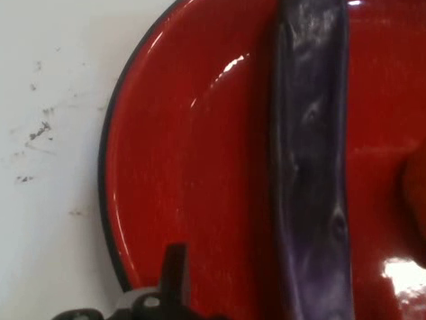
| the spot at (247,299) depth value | 0.23 m |
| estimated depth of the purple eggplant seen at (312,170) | 0.22 m |
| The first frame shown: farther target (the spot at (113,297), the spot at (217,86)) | the spot at (217,86) |
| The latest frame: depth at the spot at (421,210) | 0.23 m |
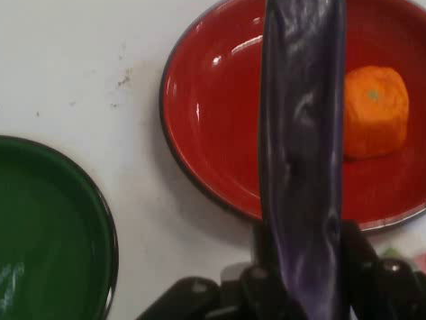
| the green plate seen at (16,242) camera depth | 0.40 m |
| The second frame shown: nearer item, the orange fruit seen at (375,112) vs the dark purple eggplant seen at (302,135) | the dark purple eggplant |
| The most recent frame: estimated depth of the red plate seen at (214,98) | 0.45 m |
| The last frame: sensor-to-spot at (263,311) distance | 0.11 m |
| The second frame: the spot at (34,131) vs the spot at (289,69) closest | the spot at (289,69) |
